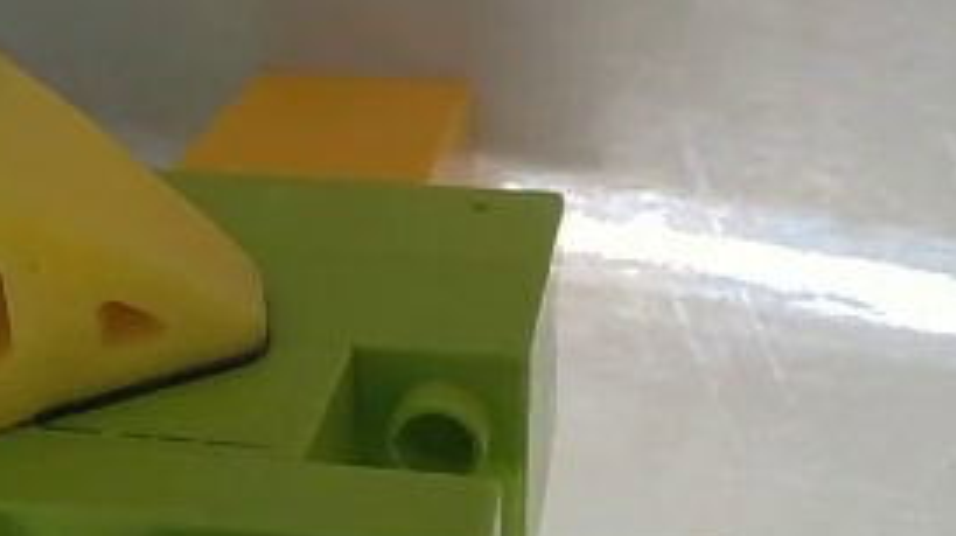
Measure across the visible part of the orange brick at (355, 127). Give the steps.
Actual size ≈ 3.3 cm
Edges: (216, 123), (468, 131)
Apparent size = √((468 − 216)² + (131 − 123)²) = 252 px
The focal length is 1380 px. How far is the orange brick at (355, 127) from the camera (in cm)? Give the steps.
Depth = focal length × actual size ÷ apparent size = 1380 × 3.3 ÷ 252 = 18.1 cm
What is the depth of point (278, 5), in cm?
19.3
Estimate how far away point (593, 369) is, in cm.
20.9
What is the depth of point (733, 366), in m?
0.20
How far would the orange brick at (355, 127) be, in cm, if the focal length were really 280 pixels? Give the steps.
Depth = focal length × actual size ÷ apparent size = 280 × 3.3 ÷ 252 = 3.7 cm
